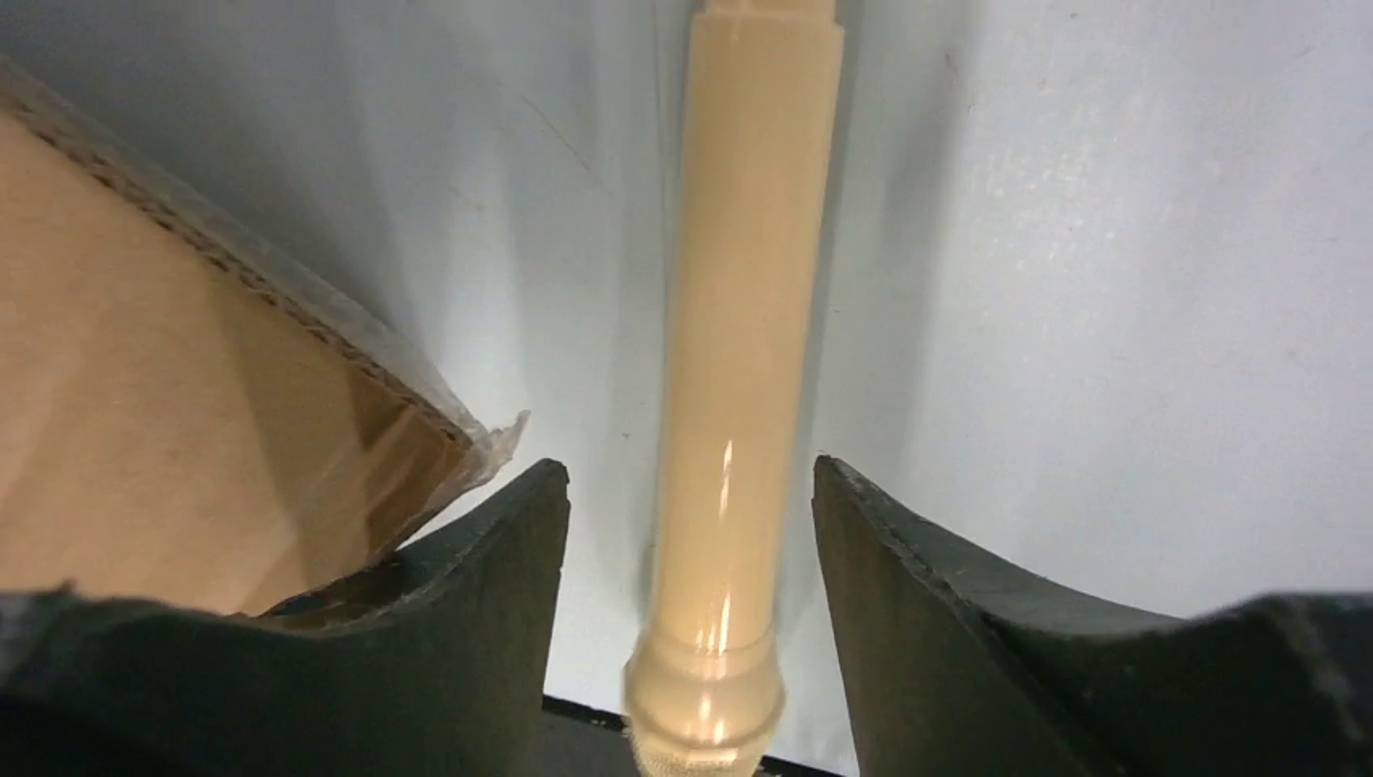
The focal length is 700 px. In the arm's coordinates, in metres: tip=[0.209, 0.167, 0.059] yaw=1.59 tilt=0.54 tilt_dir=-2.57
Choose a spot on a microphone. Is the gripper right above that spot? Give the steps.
Microphone: at (745, 356)
Going straight down, the gripper lands at: (702, 450)
Gap right in the picture: about 0.008 m
Gap up in the picture: about 0.022 m
Picture right, in the arm's axes = (cos(yaw), sin(yaw)) = (cos(1.59), sin(1.59)) = (-0.019, 1.000)
Picture up, in the arm's axes = (-sin(yaw), cos(yaw)) = (-1.000, -0.019)
Move = gap right * picture right + gap up * picture up = 0.008 * (-0.019, 1.000) + 0.022 * (-1.000, -0.019) = (-0.022, 0.008) m
Target = tip + move = (0.209, 0.167) + (-0.022, 0.008) = (0.187, 0.175) m
Length of the move = sqrt((-0.022)^2 + 0.008^2) = 0.023 m
Lined up (within 0.02 m)? 0.023 >= 0.02, so no
